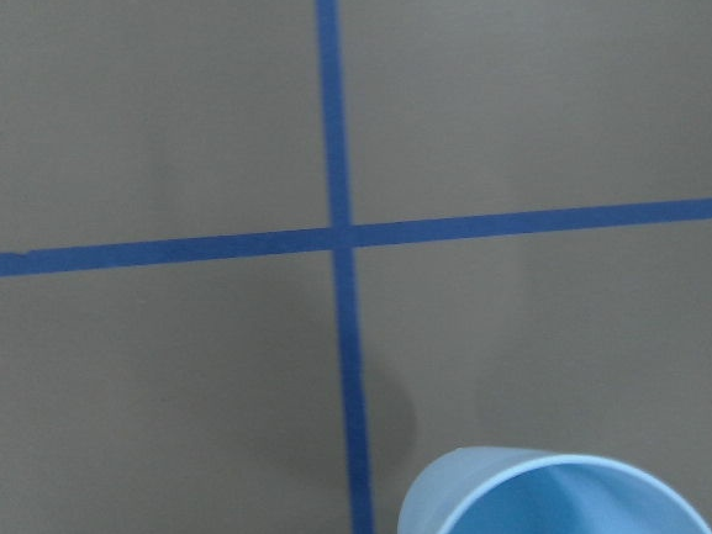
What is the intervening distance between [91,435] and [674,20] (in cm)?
33.4

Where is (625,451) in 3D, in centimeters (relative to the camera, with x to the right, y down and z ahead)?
(12.8, 8.8, 26.9)

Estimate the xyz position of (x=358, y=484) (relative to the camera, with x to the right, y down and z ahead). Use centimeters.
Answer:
(0.1, 9.7, 25.4)

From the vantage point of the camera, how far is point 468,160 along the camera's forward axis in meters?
0.266

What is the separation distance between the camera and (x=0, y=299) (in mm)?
240

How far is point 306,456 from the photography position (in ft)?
0.826

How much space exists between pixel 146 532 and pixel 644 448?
0.230 metres

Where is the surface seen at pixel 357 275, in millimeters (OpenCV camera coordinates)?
(1, 4, 258)

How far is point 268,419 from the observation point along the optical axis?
0.250 metres

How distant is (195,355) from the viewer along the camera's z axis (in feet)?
0.814

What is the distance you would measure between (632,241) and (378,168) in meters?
0.128

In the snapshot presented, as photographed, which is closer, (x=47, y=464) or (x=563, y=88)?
(x=47, y=464)

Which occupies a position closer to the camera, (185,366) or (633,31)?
(185,366)

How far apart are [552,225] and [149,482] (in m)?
0.214

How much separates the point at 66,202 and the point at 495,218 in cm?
18.9

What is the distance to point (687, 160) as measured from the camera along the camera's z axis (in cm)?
27.9

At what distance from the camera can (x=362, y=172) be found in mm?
260

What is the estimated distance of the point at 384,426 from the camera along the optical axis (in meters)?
0.256

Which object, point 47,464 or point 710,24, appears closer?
point 47,464

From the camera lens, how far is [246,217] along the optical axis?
253mm

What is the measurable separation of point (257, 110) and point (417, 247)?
94 millimetres
